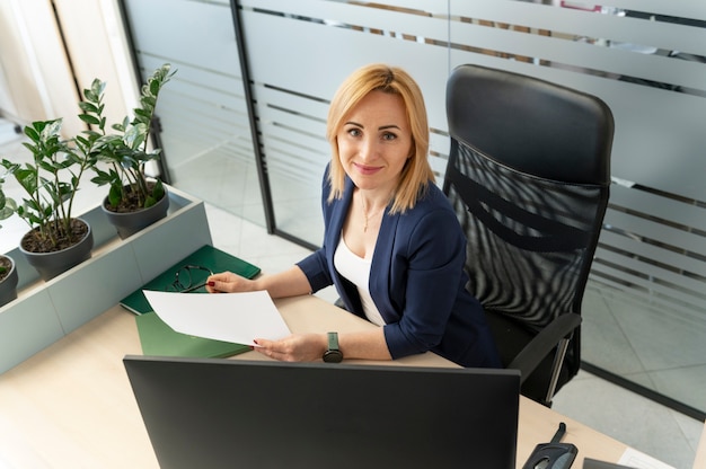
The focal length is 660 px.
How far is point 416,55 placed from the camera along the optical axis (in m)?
2.31

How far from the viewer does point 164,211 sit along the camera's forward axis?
1.81 meters

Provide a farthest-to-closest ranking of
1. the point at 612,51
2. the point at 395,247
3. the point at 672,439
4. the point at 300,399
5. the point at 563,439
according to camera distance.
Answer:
1. the point at 672,439
2. the point at 612,51
3. the point at 395,247
4. the point at 563,439
5. the point at 300,399

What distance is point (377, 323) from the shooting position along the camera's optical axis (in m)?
1.74

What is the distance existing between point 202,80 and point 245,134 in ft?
1.11

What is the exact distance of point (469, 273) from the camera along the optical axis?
195cm

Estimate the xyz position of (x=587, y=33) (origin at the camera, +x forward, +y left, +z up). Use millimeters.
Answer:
(1903, -675, 581)

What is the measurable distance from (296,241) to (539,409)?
7.00 ft

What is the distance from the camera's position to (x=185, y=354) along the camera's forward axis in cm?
150

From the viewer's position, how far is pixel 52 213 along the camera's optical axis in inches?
65.4

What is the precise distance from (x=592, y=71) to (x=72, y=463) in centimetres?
170

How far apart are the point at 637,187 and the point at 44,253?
171 centimetres

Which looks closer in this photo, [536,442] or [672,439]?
[536,442]

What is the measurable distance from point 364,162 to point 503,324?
726mm

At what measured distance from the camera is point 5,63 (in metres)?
4.55

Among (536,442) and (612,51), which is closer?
(536,442)

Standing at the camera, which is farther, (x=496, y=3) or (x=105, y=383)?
(x=496, y=3)

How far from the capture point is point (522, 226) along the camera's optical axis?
1747mm

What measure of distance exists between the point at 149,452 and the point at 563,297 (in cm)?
108

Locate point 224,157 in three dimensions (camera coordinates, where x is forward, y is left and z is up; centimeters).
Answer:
(348, 68, 41)

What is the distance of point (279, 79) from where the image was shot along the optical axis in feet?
9.44

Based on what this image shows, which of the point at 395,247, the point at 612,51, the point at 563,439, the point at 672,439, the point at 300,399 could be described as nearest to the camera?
the point at 300,399

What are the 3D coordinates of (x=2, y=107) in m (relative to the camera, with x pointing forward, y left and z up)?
(4.87, 2.58, 0.94)
